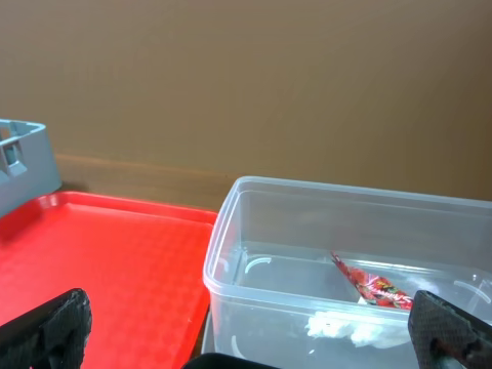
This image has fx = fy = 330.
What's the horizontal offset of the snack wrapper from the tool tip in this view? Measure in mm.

Right: 120 millimetres.

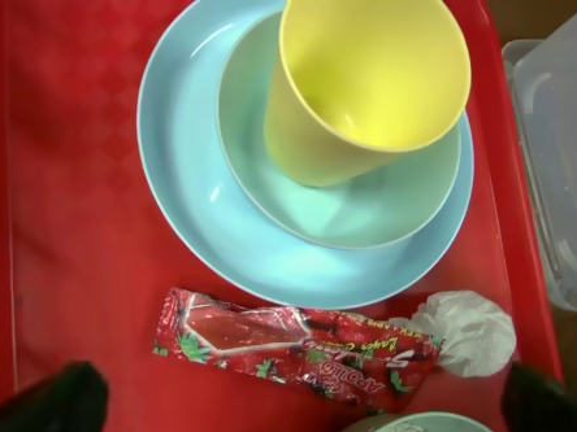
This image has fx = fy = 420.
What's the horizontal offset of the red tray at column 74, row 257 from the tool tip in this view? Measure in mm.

Left: 108 millimetres.

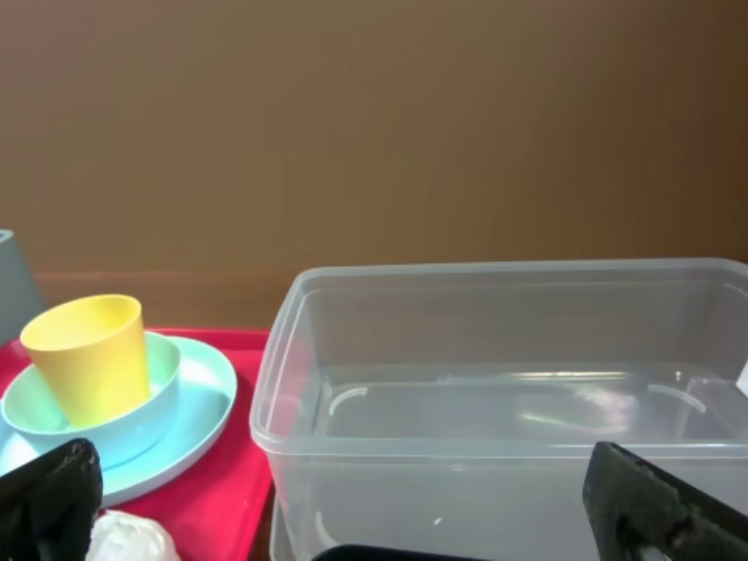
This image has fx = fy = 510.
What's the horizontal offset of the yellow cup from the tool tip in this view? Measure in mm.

Left: 158 millimetres.

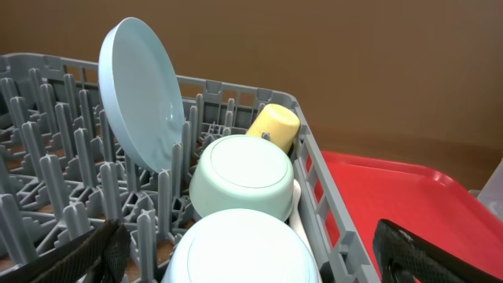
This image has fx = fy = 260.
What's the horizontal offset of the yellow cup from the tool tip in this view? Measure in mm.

Right: 33 millimetres.

